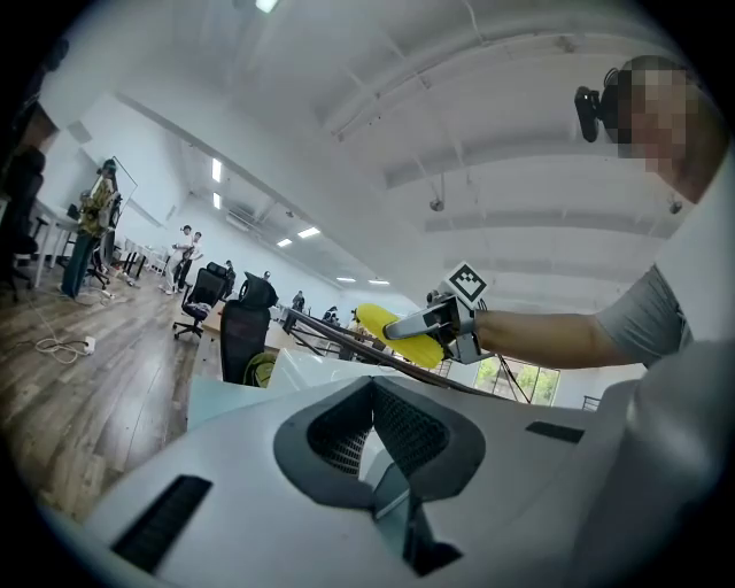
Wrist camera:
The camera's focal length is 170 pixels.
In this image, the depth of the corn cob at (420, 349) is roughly 0.26 m.
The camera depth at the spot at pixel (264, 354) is 0.88 m.
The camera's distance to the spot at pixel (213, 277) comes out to 2.15 m.
